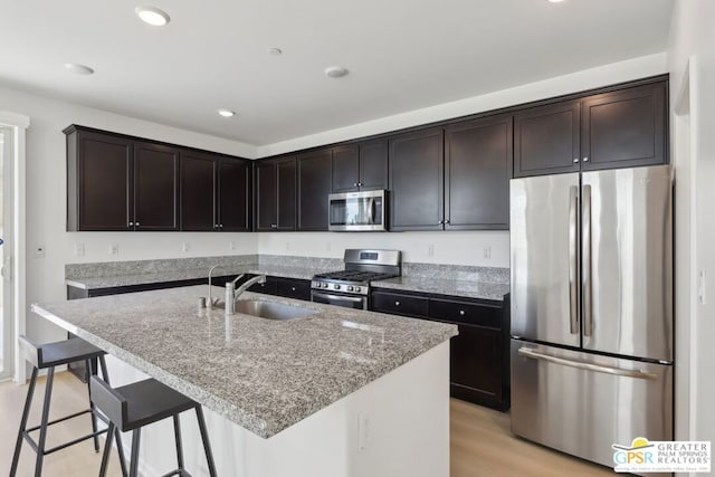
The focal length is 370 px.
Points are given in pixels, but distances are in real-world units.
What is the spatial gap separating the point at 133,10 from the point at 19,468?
267cm

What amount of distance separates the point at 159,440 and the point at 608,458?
2.48m

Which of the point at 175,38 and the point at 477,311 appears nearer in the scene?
the point at 175,38

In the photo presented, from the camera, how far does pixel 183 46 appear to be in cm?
250

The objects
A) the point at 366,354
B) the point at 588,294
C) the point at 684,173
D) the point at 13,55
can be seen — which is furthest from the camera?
the point at 13,55

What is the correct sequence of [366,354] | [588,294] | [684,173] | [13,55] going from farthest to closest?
[13,55], [588,294], [684,173], [366,354]

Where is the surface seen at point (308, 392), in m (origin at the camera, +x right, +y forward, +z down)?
(-0.13, 0.99, 0.41)

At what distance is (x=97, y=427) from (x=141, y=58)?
253 centimetres

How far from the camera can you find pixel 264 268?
16.3 feet

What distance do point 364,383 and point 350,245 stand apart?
3.38m

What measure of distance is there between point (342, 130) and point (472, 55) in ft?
6.87

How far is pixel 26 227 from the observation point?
3420mm

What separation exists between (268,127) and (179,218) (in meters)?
1.47

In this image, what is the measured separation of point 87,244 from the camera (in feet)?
12.5

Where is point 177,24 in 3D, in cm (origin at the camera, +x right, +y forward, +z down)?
(-108, 223, -128)

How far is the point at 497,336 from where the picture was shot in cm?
279

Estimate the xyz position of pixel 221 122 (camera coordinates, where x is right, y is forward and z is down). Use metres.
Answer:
(-1.54, 4.23, -1.32)

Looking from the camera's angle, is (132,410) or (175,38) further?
(175,38)

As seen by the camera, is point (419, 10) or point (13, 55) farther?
point (13, 55)

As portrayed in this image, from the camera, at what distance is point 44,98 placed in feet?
11.5

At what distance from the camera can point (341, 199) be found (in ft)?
13.4

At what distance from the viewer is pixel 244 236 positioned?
17.4 feet

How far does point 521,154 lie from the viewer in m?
2.92
